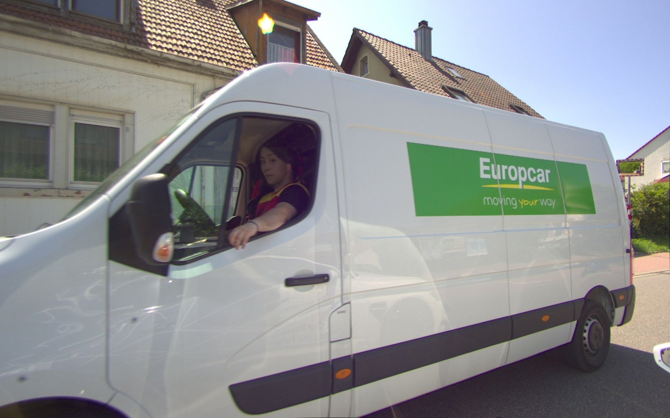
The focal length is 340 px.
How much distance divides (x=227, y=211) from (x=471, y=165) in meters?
1.90

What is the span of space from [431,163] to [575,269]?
1997mm

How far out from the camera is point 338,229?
200 centimetres

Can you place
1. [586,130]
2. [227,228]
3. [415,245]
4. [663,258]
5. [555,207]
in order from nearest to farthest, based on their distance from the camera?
1. [227,228]
2. [415,245]
3. [555,207]
4. [586,130]
5. [663,258]

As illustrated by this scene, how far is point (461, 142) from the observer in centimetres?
269

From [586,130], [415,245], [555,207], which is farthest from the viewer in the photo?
[586,130]

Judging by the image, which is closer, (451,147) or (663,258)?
(451,147)

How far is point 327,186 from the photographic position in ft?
8.39

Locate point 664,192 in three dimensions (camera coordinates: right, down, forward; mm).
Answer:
(14974, -819, 15751)

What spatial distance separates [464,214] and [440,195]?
26 cm

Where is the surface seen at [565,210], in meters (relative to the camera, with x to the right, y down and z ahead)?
(2.17, -0.01, 3.29)

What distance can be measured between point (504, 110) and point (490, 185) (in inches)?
29.1

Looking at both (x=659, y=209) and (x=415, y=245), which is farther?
(x=659, y=209)

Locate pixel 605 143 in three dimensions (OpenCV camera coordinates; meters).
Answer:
(3.14, -0.77, 4.03)

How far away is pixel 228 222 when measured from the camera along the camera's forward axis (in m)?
1.72

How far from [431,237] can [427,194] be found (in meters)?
0.29

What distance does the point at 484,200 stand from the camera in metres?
2.71

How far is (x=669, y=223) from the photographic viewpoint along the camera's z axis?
1816cm

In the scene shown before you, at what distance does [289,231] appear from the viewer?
1940mm

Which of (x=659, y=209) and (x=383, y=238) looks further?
(x=659, y=209)

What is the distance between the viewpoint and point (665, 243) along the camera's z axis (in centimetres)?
1601

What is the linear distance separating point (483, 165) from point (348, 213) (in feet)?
4.29

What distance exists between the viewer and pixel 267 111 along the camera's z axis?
2.44 m
